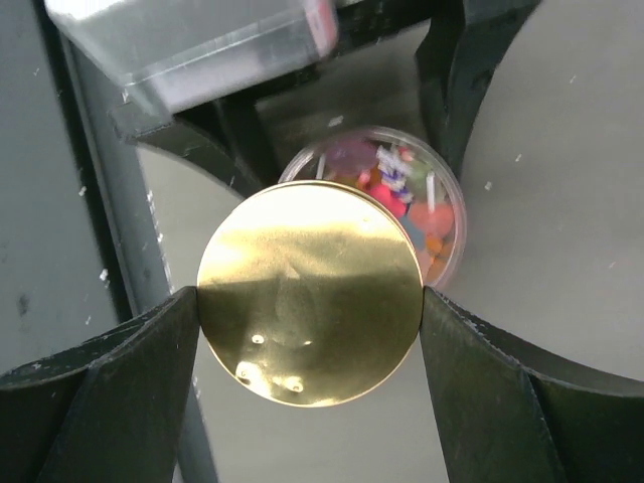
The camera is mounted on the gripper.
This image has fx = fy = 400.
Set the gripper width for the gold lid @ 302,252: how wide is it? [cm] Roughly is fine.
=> About 8cm, judging by the image.
